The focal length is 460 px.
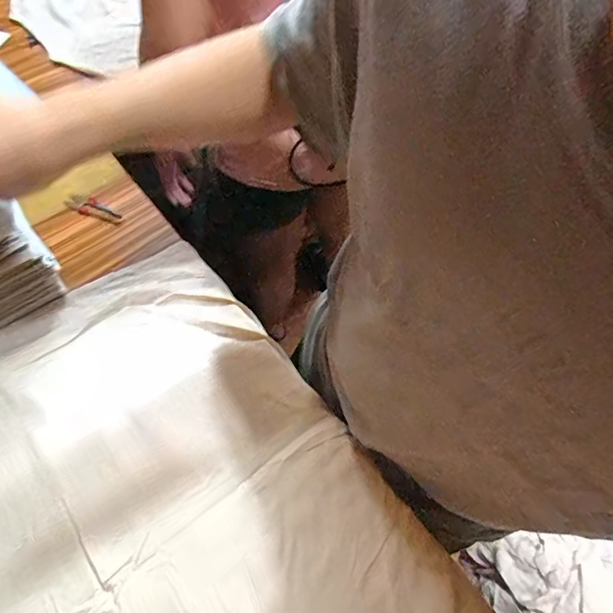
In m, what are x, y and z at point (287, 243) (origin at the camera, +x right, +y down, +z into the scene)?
(-0.046, -0.147, 1.080)

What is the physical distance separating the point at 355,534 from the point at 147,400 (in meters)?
0.277

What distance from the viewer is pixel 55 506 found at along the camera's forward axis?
48.1 centimetres

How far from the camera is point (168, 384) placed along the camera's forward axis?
1.812ft

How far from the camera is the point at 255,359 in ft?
1.868

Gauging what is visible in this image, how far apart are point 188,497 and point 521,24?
19.33 inches

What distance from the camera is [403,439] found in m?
0.405

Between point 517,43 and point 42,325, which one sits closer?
point 517,43

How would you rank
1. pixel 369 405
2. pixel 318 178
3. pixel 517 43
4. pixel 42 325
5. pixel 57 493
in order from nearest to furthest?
pixel 517 43, pixel 369 405, pixel 57 493, pixel 42 325, pixel 318 178

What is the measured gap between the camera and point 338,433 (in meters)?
0.524

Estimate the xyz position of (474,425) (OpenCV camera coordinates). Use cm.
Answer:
(11.0, 7.8, 30.2)

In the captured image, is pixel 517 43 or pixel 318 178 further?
pixel 318 178

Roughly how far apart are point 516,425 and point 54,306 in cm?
56.5

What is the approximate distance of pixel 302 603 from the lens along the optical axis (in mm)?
443

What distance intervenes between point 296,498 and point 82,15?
0.990 meters

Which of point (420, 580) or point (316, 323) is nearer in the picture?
point (420, 580)

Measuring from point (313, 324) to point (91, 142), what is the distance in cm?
35.3

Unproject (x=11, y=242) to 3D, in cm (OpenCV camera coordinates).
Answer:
(-34.4, -7.5, 53.7)

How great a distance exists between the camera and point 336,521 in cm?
48.0

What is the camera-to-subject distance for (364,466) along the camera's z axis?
0.507 metres

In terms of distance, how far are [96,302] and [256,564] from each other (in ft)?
1.222

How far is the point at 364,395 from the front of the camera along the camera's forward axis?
0.430 meters

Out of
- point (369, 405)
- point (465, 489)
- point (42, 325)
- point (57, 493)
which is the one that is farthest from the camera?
point (42, 325)
